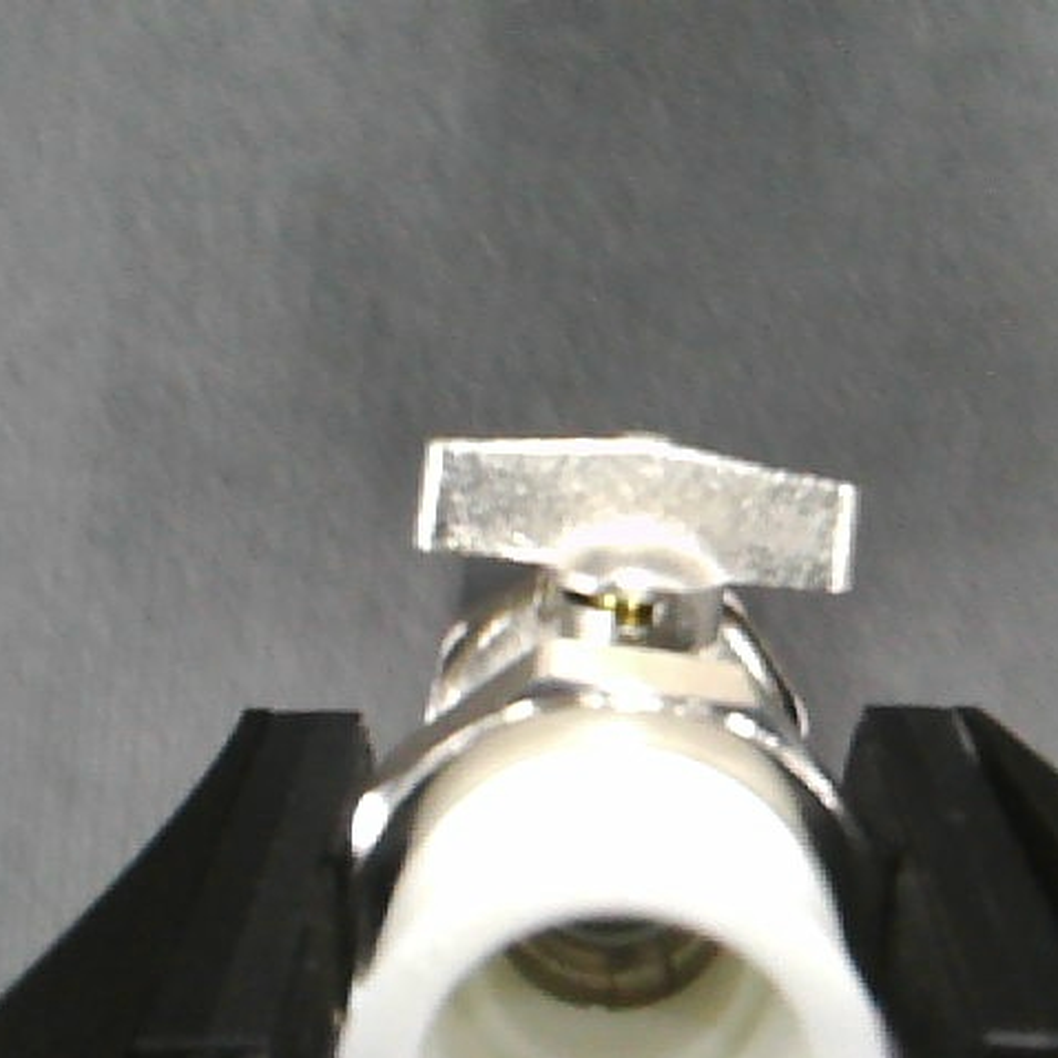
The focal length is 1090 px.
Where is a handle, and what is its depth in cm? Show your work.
Pixel: (638, 516)
Endpoints: (419, 495), (856, 532)
Apparent size = sqrt((856 - 419)^2 + (532 - 495)^2) = 439 px
Physical size ≈ 5.0 cm
Distance = focal length * physical size / apparent size = 1090 * 5.0 / 439 = 12.4 cm
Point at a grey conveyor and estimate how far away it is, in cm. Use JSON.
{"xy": [237, 266], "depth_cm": 17.7}
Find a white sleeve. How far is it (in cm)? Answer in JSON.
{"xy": [612, 875], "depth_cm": 8.7}
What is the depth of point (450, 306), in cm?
17.8
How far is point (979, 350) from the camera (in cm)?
17.6
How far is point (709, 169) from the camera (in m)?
0.173
